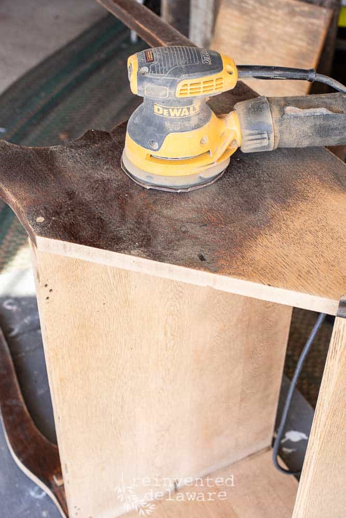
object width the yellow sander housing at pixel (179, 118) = 4.9 inches
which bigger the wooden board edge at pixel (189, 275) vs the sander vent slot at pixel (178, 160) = the wooden board edge
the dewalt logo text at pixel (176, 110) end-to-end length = 2.1 inches
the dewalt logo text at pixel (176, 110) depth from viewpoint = 40.4 inches
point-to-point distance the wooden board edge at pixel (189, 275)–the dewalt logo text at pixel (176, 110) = 8.2 inches
